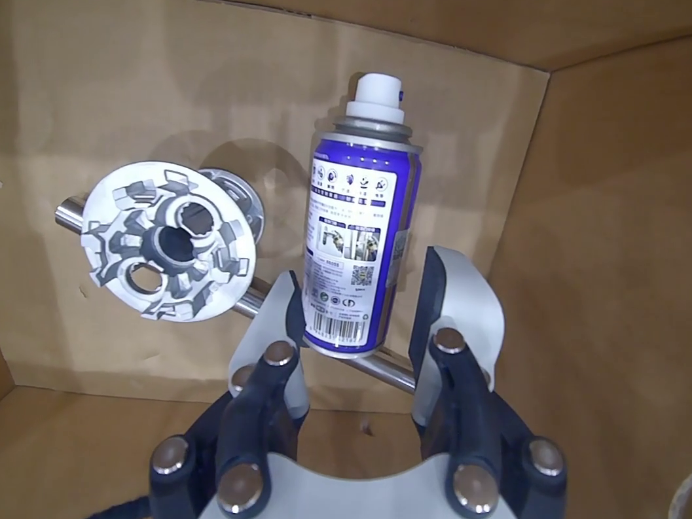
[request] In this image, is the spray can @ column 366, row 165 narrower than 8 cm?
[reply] yes
